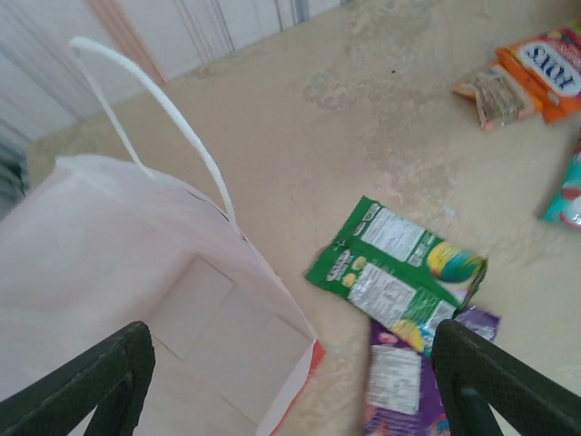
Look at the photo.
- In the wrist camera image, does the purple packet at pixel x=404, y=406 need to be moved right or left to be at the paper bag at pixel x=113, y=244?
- Left
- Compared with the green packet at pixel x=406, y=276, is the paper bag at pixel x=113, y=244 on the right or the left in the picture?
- Left
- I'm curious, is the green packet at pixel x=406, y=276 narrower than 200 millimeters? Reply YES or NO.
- YES
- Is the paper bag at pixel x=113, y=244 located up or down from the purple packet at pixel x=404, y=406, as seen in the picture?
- Up
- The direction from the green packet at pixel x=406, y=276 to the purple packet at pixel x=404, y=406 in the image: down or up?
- Down
